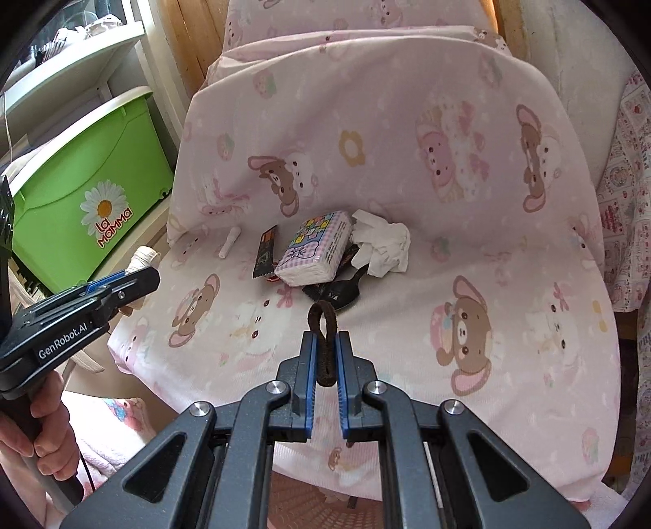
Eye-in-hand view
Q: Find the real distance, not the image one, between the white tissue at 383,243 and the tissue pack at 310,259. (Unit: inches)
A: approx. 2.6 inches
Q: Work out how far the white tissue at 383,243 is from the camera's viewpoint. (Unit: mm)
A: approx. 216 millimetres
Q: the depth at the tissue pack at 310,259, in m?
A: approx. 0.200 metres
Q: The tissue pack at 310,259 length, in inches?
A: approx. 3.2 inches
